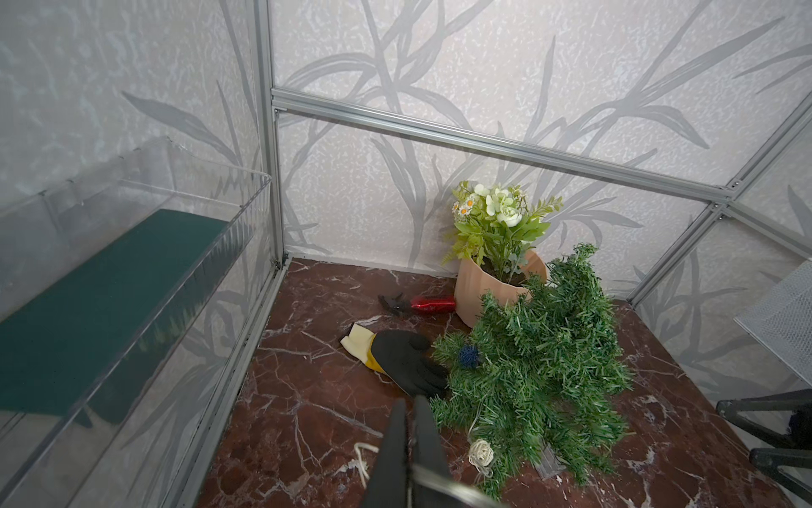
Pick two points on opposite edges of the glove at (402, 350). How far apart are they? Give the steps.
True size ≈ 11.4 cm
Edge pixels: (386, 375), (415, 332)
Size in the image = √((415 - 386)² + (375 - 332)²) = 52 px
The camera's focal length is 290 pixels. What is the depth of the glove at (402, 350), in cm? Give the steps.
Distance from the camera = focal length · true size / size in the image = 290 · 11.4 / 52 = 63.6 cm
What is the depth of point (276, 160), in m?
0.667
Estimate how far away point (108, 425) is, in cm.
18.2
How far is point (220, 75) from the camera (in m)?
0.448
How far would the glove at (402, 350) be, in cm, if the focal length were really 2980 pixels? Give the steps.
Distance from the camera = focal length · true size / size in the image = 2980 · 11.4 / 52 = 653.3 cm
